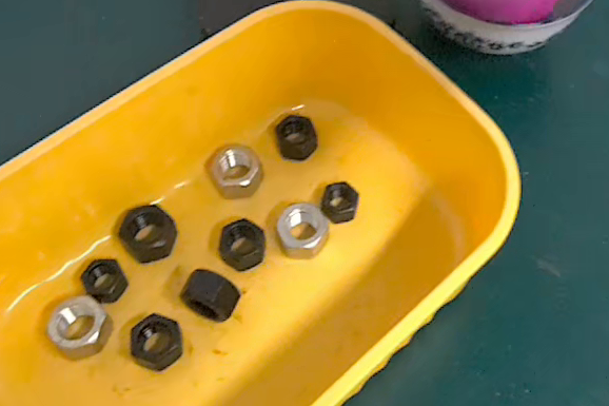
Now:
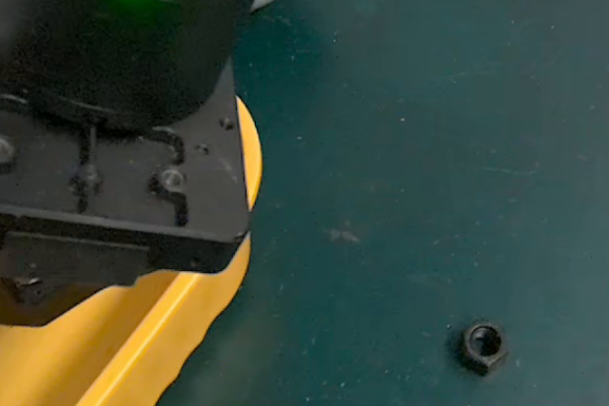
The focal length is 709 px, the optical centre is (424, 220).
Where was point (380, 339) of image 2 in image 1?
[565, 363]
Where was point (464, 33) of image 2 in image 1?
out of view
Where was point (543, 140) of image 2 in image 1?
out of view
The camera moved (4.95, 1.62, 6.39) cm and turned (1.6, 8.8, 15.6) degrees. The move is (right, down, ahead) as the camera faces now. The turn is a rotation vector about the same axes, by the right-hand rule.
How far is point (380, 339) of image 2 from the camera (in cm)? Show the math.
Match in image 1: (565, 363)
Lens distortion: small, but non-square pixels can throw off triangulation
Depth ≈ 28.5 cm
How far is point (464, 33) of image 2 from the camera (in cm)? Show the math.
Match in image 1: out of view, so can't triangulate
Depth ≈ 38.1 cm
